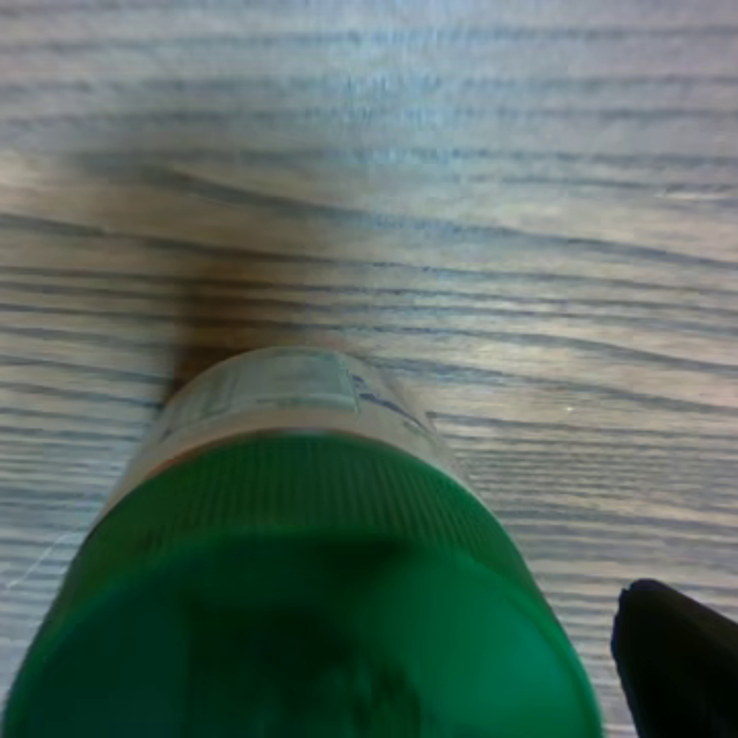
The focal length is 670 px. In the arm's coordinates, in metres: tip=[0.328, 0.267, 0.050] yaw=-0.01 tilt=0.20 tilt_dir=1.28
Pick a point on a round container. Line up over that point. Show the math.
Round container: at (298, 597)
Where the gripper would land: (286, 462)
Offset right in the image ≈ -0.002 m
Offset up in the image ≈ 0.018 m, ignoring height (the point only appears below the landing spot because of the viewpoint)
Image right, in the arm's axes = (cos(yaw), sin(yaw)) = (cos(-0.01), sin(-0.01)) = (1.000, -0.010)
Image up, in the arm's axes = (-sin(yaw), cos(yaw)) = (0.010, 1.000)
Move = offset right · image right + offset up · image up = -0.002 · (1.000, -0.010) + 0.018 · (0.010, 1.000) = (-0.002, 0.018) m
Target = tip + move = (0.328, 0.267) + (-0.002, 0.018) = (0.326, 0.285) m
Length of the move = √((-0.002)² + 0.018²) = 0.018 m
Lined up before moving (within 0.02 m)? 0.018 < 0.02, so yes
